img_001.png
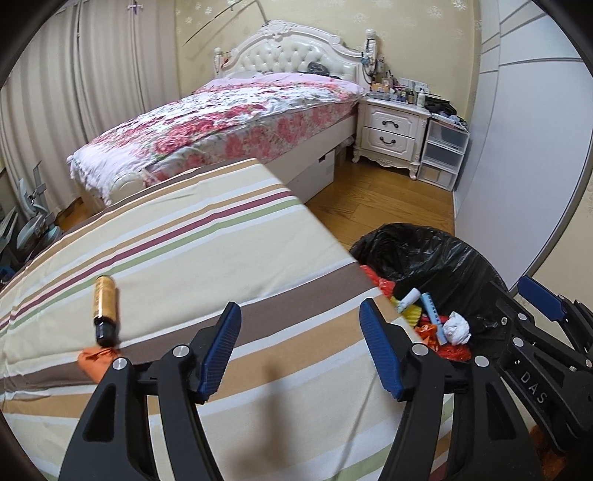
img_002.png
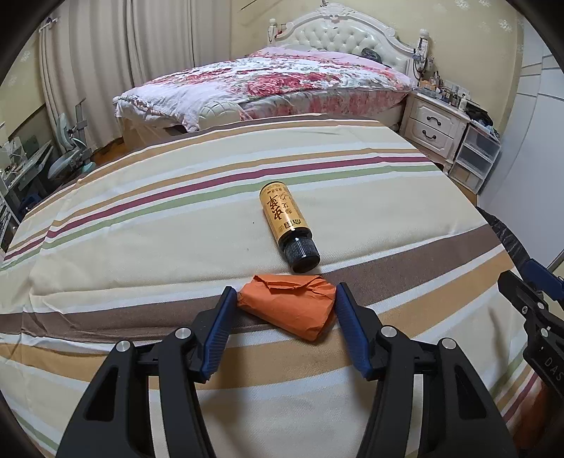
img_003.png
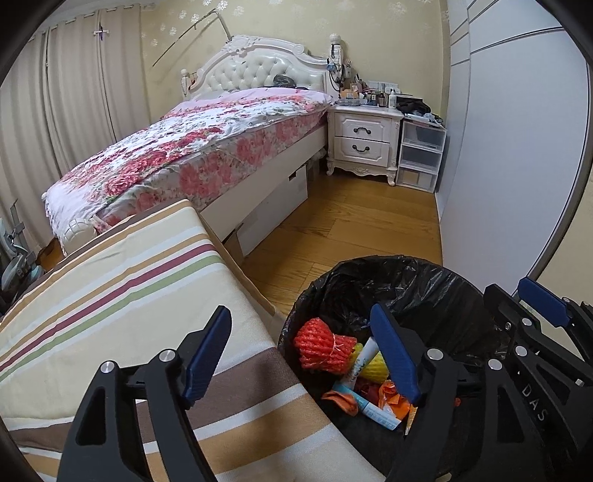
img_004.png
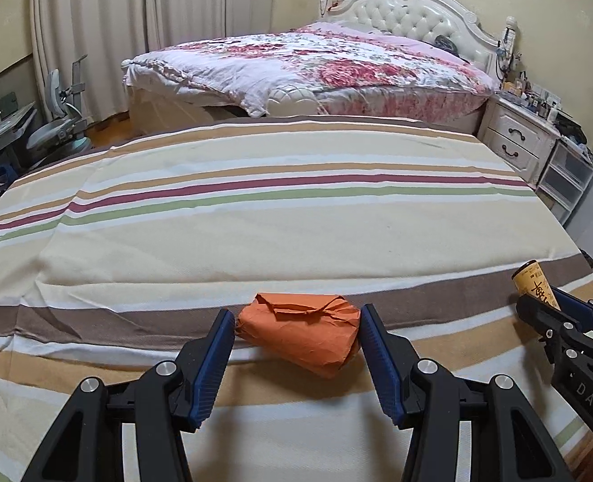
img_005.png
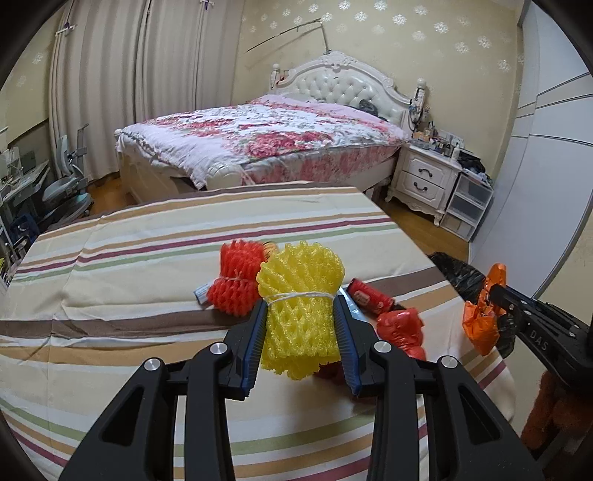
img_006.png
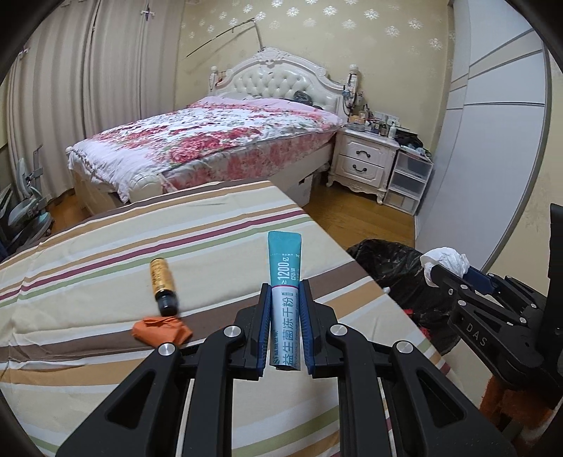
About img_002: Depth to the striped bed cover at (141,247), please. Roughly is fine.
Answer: From where the picture was taken, the striped bed cover at (141,247) is about 149 millimetres away.
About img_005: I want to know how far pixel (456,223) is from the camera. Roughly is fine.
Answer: The distance from the camera to pixel (456,223) is 1595 millimetres.
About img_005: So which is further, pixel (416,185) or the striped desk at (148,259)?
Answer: Depth comparison of pixel (416,185) and the striped desk at (148,259): the farther is pixel (416,185).
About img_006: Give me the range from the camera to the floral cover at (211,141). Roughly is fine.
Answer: From the lens, the floral cover at (211,141) is about 688 millimetres away.
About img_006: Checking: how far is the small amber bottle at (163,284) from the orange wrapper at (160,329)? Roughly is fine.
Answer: As the crow flies, the small amber bottle at (163,284) to the orange wrapper at (160,329) is 48 millimetres.
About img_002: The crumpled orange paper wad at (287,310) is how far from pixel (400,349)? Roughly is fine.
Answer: From pixel (400,349) to the crumpled orange paper wad at (287,310) it is 60 millimetres.
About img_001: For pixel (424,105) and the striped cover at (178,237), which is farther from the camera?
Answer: When pixel (424,105) and the striped cover at (178,237) are compared by camera distance, the farther is pixel (424,105).
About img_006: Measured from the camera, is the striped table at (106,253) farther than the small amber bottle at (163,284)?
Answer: yep
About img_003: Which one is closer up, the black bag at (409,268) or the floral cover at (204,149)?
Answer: Weighing the black bag at (409,268) against the floral cover at (204,149) for camera distance, the nearer is the black bag.
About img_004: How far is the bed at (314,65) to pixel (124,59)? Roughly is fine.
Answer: Going straight from the bed at (314,65) to pixel (124,59) covers 2295 millimetres.
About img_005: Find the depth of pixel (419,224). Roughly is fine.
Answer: Pixel (419,224) is at a depth of 1669 millimetres.
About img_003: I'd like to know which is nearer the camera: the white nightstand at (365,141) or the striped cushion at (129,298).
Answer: Of the white nightstand at (365,141) and the striped cushion at (129,298), the lower depth value goes to the striped cushion.
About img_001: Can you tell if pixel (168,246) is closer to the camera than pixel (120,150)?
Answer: yep
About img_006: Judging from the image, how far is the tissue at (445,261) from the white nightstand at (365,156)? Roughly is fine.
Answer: The distance separating the tissue at (445,261) and the white nightstand at (365,156) is roughly 1677 millimetres.
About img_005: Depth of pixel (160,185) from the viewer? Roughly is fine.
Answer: The depth of pixel (160,185) is 850 millimetres.
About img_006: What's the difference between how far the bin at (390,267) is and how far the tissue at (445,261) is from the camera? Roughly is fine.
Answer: Measured from the camera, the bin at (390,267) sits behind the tissue at (445,261) by 258 millimetres.
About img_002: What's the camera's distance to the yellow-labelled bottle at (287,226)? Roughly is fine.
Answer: In camera coordinates, the yellow-labelled bottle at (287,226) has a depth of 136 millimetres.
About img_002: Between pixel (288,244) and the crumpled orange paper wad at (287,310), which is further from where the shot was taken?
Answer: Of the pair the crumpled orange paper wad at (287,310) and pixel (288,244), the one farther out is pixel (288,244).
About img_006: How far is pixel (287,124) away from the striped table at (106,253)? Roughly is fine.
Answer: The distance from pixel (287,124) to the striped table at (106,253) is 1080 millimetres.
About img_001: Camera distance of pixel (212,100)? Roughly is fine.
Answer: From the lens, pixel (212,100) is about 1084 millimetres away.
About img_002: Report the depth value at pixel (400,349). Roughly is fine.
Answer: The range from the camera to pixel (400,349) is 63 millimetres.
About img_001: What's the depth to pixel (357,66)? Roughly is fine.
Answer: The range from the camera to pixel (357,66) is 1427 millimetres.
